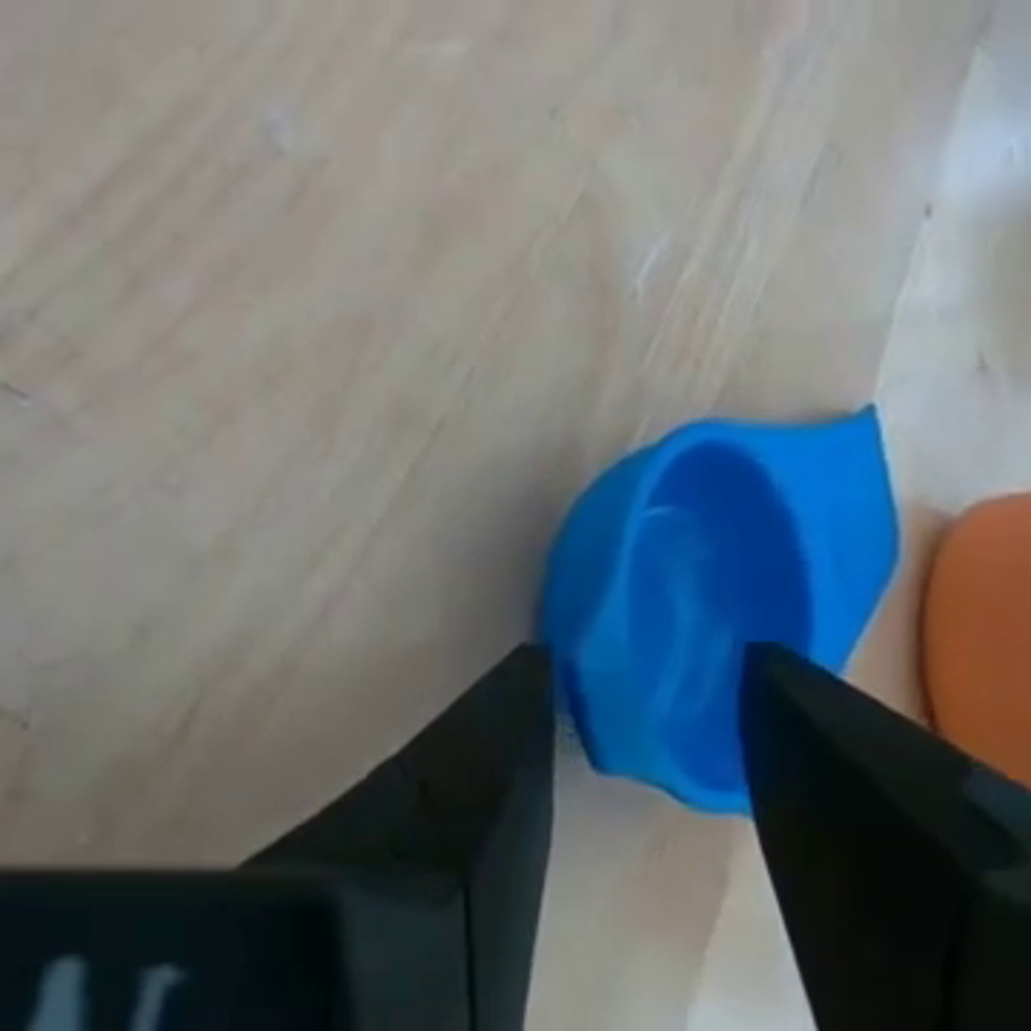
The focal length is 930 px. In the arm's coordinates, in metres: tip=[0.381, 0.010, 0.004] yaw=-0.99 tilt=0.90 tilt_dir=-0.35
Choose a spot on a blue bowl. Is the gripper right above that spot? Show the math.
Blue bowl: pixel (725, 554)
Going straight down, the gripper lands at: (640, 679)
Error right in the picture ≈ 0.028 m
Error up in the picture ≈ 0.017 m
Picture right, in the arm's axes = (cos(yaw), sin(yaw)) = (cos(-0.99), sin(-0.99)) = (0.549, -0.836)
Picture up, in the arm's axes = (-sin(yaw), cos(yaw)) = (0.836, 0.549)
Move = error right · picture right + error up · picture up = 0.028 · (0.549, -0.836) + 0.017 · (0.836, 0.549) = (0.030, -0.014) m
Goal = tip + move = (0.381, 0.010) + (0.030, -0.014) = (0.411, -0.004) m
Distance to move = √(0.030² + (-0.014)²) = 0.033 m
Lined up (within 0.02 m)? 0.033 ≥ 0.02, so no
